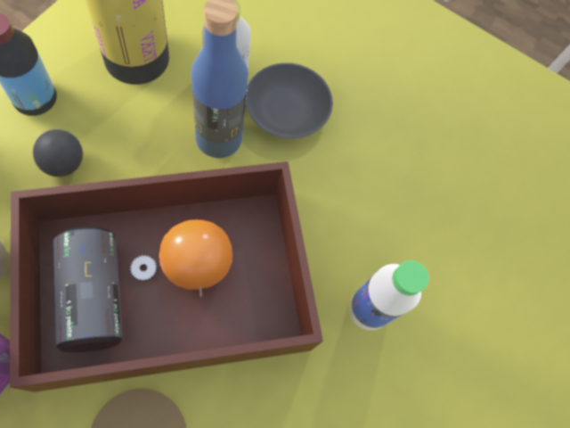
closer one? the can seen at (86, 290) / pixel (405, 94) The can seen at (86, 290)
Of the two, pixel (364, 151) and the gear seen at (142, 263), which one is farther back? Pixel (364, 151)
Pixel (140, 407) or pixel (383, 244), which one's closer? Pixel (140, 407)
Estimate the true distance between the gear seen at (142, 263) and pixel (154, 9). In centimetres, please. 29 centimeters
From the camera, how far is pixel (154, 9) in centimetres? 61 centimeters
